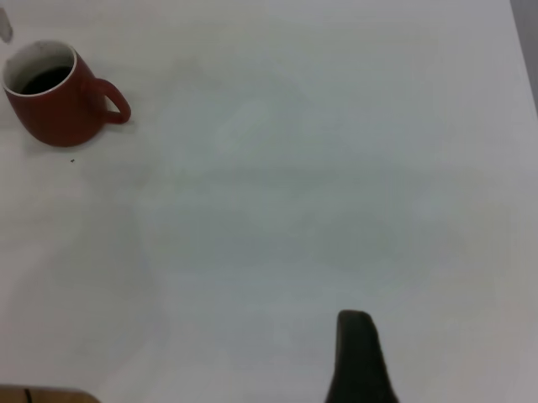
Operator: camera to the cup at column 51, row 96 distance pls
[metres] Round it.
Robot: 0.51 metres
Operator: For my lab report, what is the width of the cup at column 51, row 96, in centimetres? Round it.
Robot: 9 centimetres
